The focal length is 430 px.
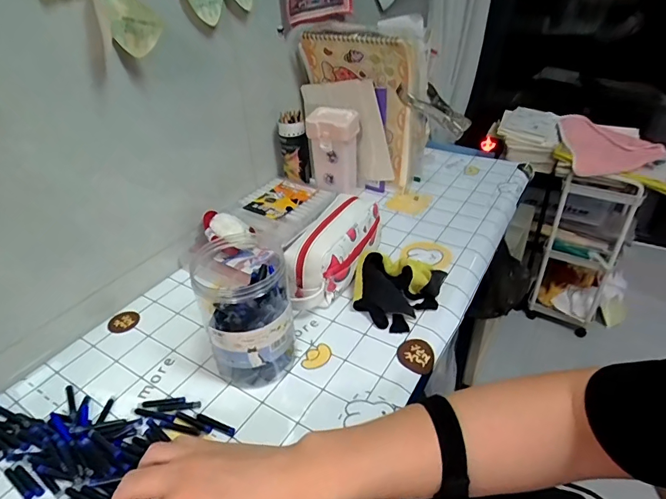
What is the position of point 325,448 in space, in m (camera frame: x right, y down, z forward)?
(-0.006, 0.159, 0.341)

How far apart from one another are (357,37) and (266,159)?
0.865ft

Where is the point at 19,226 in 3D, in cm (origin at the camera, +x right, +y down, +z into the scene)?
(-35.9, -2.6, 48.7)

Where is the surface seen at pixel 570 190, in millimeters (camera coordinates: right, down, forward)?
(759, -189, 1359)

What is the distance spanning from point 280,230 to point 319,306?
167mm

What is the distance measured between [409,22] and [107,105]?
0.508m

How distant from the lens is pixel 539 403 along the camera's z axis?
345 mm

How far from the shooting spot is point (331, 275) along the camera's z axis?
0.570 meters

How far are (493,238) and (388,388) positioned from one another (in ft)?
1.277

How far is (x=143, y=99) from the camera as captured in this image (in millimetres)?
563

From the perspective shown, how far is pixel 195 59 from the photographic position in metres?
0.608

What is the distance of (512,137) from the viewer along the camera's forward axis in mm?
1405

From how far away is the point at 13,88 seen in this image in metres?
0.434

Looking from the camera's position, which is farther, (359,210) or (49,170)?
(359,210)

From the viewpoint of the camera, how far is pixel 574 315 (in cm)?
158.5

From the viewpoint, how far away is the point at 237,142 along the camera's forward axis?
2.435 feet

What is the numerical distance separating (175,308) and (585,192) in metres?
1.291

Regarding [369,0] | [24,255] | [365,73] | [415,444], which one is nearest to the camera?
[415,444]

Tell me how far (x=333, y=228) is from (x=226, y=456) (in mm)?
340

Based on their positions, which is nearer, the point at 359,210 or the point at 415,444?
the point at 415,444

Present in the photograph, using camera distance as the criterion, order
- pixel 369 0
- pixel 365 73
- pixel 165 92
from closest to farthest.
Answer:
1. pixel 165 92
2. pixel 365 73
3. pixel 369 0

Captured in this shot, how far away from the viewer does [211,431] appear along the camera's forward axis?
447 millimetres

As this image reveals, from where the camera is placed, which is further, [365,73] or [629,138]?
[629,138]
